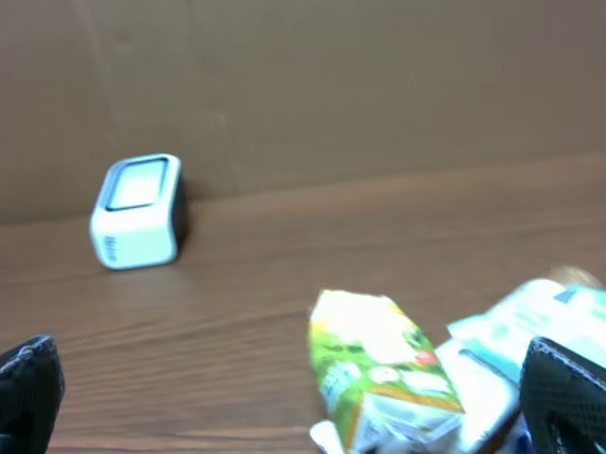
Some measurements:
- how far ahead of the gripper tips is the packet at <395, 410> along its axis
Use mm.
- It's 97 millimeters.
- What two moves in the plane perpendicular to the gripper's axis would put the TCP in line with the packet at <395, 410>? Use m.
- Move the gripper 0.053 meters right and 0.127 meters down.
